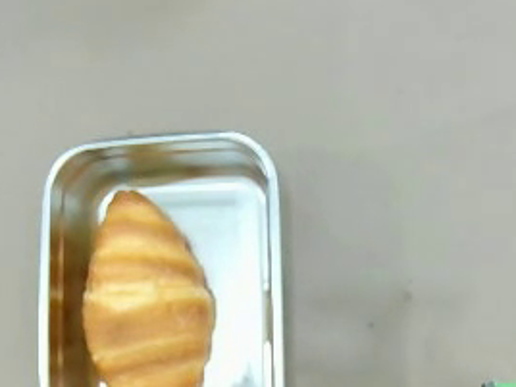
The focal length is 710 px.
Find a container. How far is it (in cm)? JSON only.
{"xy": [212, 180], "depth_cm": 40.5}
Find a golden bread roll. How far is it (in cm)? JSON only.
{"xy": [147, 303], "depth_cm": 35.7}
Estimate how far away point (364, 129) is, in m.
0.40
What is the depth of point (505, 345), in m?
0.38
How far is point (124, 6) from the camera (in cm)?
43.5
